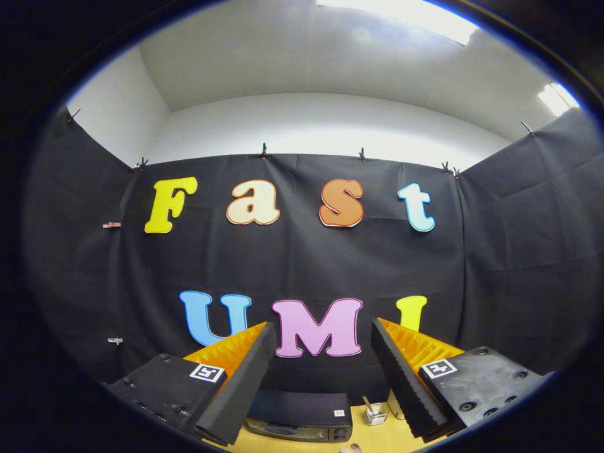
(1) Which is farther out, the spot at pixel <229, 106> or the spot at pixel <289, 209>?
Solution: The spot at pixel <229, 106>.
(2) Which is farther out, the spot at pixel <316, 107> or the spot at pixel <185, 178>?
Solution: The spot at pixel <316, 107>.
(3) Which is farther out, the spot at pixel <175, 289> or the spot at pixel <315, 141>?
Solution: The spot at pixel <315, 141>.
